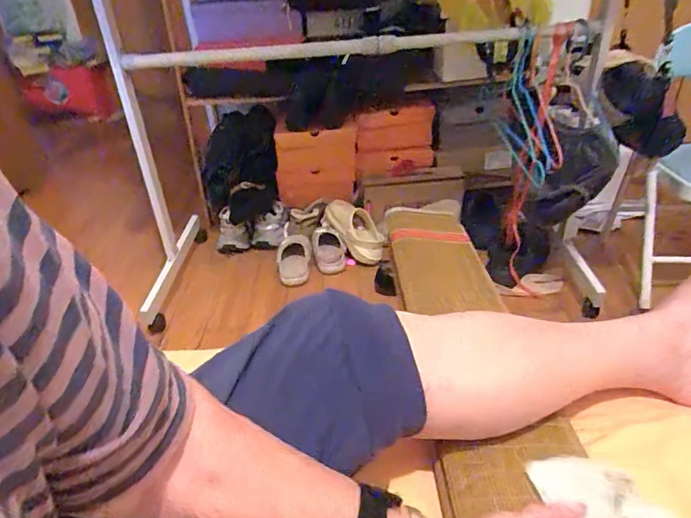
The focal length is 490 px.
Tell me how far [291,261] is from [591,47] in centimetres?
86.7

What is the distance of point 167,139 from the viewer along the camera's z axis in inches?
58.02

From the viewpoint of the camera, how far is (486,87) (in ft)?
4.388

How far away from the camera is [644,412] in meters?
0.501

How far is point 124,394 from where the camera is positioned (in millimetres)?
235

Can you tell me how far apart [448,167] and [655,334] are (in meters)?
0.955

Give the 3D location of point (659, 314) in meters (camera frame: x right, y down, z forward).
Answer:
(0.329, 0.058, 0.518)

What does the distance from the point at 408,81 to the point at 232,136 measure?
52.6 cm

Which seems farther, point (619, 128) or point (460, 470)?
point (619, 128)

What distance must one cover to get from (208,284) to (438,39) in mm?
908

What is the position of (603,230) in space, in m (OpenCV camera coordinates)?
(0.693, -0.077, 1.332)

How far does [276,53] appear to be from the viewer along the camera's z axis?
39.00 inches

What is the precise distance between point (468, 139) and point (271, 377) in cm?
121.8

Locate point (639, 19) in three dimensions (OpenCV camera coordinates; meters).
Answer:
(0.602, -0.489, 1.038)

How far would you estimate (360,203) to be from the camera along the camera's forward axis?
1379 millimetres

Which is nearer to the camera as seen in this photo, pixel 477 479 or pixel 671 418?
pixel 477 479

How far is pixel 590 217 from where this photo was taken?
1350mm

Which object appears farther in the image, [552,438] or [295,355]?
[552,438]

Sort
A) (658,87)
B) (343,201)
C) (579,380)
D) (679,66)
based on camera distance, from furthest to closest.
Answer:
(343,201) → (679,66) → (658,87) → (579,380)

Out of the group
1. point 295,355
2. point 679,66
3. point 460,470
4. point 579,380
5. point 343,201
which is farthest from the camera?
point 343,201

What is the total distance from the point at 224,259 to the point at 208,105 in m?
0.442

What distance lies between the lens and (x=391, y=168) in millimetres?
1406

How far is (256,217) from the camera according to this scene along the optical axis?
1.376 meters
